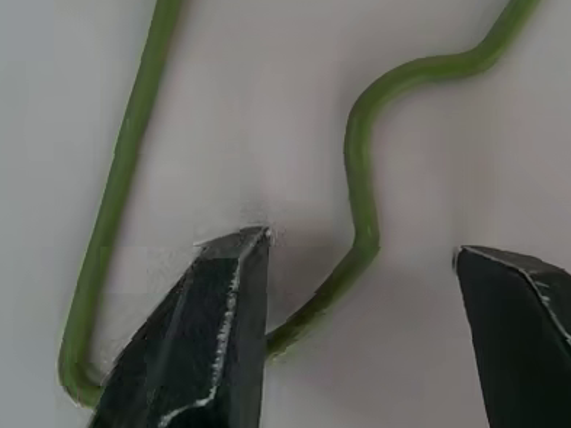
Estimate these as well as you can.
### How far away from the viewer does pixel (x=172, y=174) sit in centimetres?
10.9

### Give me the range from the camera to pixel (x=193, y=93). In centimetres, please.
10.7

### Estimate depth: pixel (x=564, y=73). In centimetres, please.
10.4

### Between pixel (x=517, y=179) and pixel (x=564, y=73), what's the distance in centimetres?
2.2

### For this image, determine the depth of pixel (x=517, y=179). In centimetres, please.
10.5

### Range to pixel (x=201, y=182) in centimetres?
10.9

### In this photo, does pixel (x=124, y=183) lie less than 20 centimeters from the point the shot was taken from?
Yes

